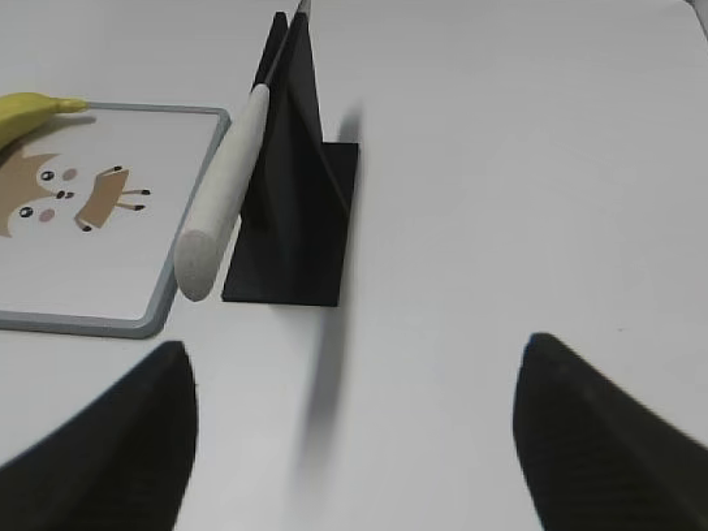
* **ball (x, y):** Not in the image
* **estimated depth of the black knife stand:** 39.5 centimetres
